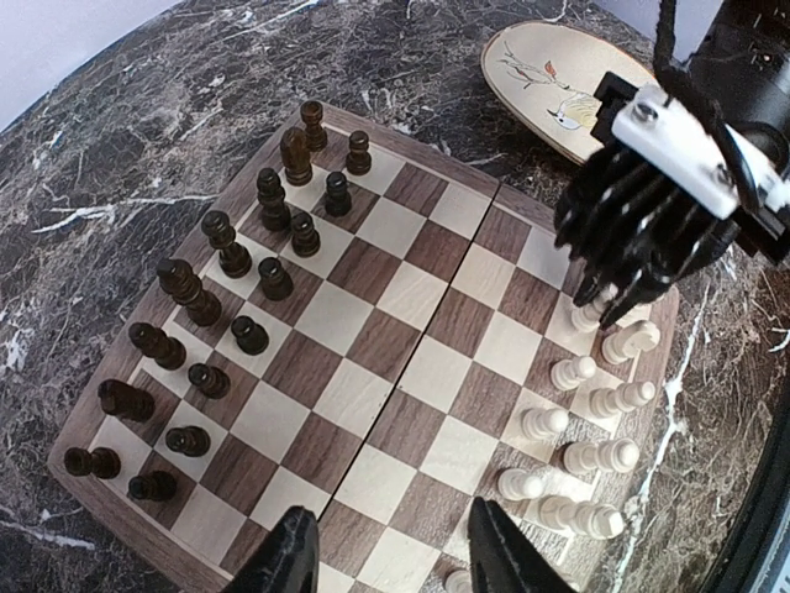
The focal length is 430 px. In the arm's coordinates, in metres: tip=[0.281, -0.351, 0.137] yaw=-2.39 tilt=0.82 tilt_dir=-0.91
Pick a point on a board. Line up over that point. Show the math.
Board: at (421, 332)
Going straight down, the gripper lands at: (372, 496)
Offset right in the picture ≈ 0.024 m
Offset up in the picture ≈ 0.080 m
Picture right, in the arm's axes = (cos(yaw), sin(yaw)) = (cos(-2.39), sin(-2.39)) = (-0.731, -0.683)
Picture up, in the arm's axes = (-sin(yaw), cos(yaw)) = (0.683, -0.731)
Move = offset right * picture right + offset up * picture up = 0.024 * (-0.731, -0.683) + 0.080 * (0.683, -0.731) = (0.037, -0.075) m
Goal = tip + move = (0.281, -0.351) + (0.037, -0.075) = (0.318, -0.426) m
Length of the move = sqrt(0.037^2 + (-0.075)^2) = 0.084 m
Lined up already (within 0.02 m)? 0.084 >= 0.02, so no
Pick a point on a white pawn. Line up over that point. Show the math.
White pawn: at (569, 373)
Going straight down, the gripper lands at: (372, 496)
Offset right in the picture ≈ 0.097 m
Offset up in the picture ≈ 0.054 m
Picture right, in the arm's axes = (cos(yaw), sin(yaw)) = (cos(-2.39), sin(-2.39)) = (-0.731, -0.683)
Picture up, in the arm's axes = (-sin(yaw), cos(yaw)) = (0.683, -0.731)
Move = offset right * picture right + offset up * picture up = 0.097 * (-0.731, -0.683) + 0.054 * (0.683, -0.731) = (-0.034, -0.106) m
Goal = tip + move = (0.281, -0.351) + (-0.034, -0.106) = (0.247, -0.457) m
Length of the move = sqrt((-0.034)^2 + (-0.106)^2) = 0.111 m
Lined up already (within 0.02 m)? 0.111 >= 0.02, so no
